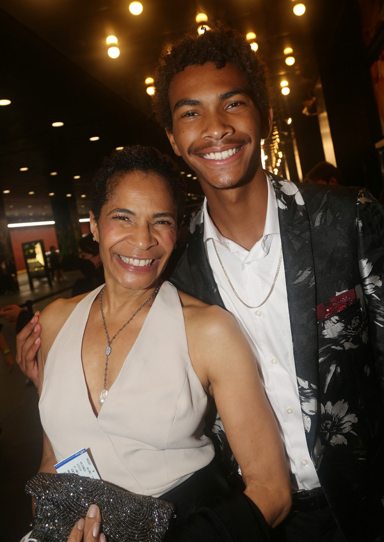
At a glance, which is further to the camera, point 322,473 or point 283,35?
point 283,35

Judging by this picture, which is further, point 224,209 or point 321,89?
point 321,89

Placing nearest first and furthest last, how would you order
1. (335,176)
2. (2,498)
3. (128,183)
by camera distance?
(128,183)
(2,498)
(335,176)

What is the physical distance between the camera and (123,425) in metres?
1.29

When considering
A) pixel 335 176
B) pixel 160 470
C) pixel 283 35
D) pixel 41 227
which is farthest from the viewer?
pixel 283 35

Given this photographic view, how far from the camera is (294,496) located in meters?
1.42

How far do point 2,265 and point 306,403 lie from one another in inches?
157

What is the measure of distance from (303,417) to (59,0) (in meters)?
4.87

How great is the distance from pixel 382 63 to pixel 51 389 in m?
4.44

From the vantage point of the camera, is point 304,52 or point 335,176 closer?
point 335,176

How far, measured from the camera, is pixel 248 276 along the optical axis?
4.97 ft

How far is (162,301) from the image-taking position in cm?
150

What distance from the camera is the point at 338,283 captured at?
1365 millimetres

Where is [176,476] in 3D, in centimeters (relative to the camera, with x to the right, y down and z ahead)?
(-5, 63, 125)

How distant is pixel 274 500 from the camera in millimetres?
1200

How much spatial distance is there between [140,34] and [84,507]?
599 cm

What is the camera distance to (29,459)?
3.65 meters

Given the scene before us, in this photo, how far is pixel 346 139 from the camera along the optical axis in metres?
5.66

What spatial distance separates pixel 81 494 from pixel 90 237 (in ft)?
11.2

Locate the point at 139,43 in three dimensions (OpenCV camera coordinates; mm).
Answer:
(-753, -3294, 5922)

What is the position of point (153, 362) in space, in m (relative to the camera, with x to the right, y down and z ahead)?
(-0.13, 0.30, 1.36)

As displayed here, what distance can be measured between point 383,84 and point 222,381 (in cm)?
421

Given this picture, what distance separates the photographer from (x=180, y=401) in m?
1.29
